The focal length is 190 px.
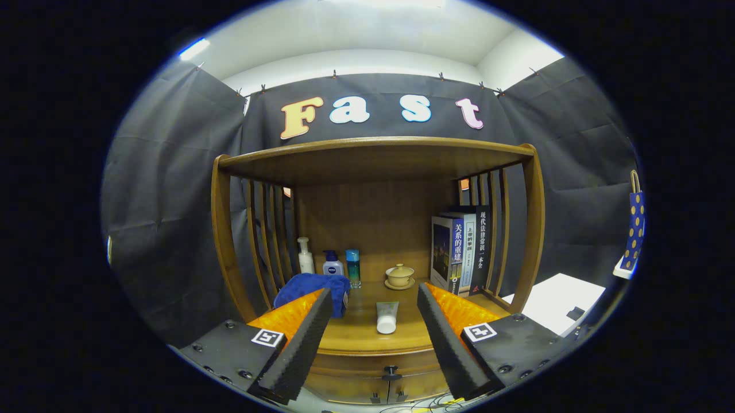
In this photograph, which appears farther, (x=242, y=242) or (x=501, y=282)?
(x=242, y=242)

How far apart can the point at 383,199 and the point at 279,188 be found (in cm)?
34.8

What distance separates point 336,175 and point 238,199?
3.056 ft

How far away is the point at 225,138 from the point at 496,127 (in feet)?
6.533

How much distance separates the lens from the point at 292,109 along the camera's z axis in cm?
106.8

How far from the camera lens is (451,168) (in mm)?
440

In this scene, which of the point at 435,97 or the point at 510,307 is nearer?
the point at 510,307

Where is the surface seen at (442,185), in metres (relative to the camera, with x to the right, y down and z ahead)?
(0.250, -0.118, 0.637)

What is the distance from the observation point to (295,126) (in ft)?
3.533

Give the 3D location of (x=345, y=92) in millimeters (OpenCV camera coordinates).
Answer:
(-194, -987, 1053)

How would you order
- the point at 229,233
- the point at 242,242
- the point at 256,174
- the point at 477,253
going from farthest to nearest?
the point at 242,242, the point at 477,253, the point at 256,174, the point at 229,233

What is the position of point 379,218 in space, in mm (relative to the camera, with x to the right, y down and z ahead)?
(24, 16, 640)

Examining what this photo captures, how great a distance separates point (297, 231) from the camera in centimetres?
62.2

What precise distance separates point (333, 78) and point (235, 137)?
0.903 meters

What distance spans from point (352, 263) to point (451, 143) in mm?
486

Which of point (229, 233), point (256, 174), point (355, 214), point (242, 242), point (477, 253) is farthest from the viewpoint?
point (242, 242)

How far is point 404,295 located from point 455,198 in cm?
42.4

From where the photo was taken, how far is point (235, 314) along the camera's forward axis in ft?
2.528

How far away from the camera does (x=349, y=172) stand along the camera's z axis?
464 mm

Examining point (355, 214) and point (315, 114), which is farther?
point (315, 114)

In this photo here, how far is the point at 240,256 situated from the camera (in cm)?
95.1

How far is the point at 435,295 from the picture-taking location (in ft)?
0.398

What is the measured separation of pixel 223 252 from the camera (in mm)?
259
